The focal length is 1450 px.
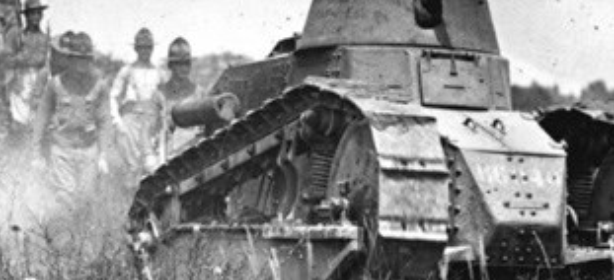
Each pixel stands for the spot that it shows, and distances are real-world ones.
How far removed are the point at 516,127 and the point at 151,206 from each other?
318 cm

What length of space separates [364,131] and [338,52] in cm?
144

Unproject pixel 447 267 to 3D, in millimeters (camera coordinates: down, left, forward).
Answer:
(677, -745, 7768)

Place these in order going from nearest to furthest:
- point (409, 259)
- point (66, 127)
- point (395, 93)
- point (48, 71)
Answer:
point (409, 259) < point (395, 93) < point (66, 127) < point (48, 71)

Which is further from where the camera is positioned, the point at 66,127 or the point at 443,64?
the point at 66,127

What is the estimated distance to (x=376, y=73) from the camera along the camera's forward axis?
9.47 metres

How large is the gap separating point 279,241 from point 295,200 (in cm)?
97

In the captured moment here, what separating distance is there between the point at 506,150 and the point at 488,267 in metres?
0.67

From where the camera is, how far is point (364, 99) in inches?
319

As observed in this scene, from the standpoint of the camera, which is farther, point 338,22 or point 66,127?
point 66,127

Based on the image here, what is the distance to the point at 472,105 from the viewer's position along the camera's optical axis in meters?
9.48

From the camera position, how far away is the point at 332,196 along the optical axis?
861 centimetres

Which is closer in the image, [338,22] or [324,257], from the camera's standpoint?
[324,257]

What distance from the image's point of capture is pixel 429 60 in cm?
950

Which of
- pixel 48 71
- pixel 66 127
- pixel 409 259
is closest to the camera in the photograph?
pixel 409 259

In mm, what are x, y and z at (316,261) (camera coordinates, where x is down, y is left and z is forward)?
(679, -54, 8119)

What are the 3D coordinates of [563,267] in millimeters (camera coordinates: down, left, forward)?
(727, -1464, 8376)

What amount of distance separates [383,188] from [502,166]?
3.31ft

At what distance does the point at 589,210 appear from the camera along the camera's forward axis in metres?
9.64

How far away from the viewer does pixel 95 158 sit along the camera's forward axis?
14268 millimetres

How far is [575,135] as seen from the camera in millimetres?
9777

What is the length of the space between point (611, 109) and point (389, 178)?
2292 millimetres

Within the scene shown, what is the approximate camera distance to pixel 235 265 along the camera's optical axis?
8.96m
